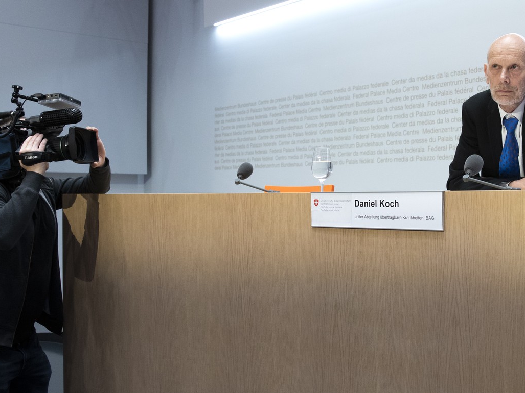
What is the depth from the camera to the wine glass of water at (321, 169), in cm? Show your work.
Edges: (321, 146), (321, 191)
Physical span across the line of sight ≈ 16.0 cm
Span in the image = 191 − 146 = 45 px
Focal length ≈ 660 px
Distance = focal length × physical span / span in the image = 660 × 16.0 / 45 = 234.7 cm
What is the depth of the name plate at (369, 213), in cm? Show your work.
Edges: (311, 210), (443, 210)
Physical span across the line of sight ≈ 37.6 cm
Span in the image = 443 − 311 = 132 px
Distance = focal length × physical span / span in the image = 660 × 37.6 / 132 = 188.0 cm
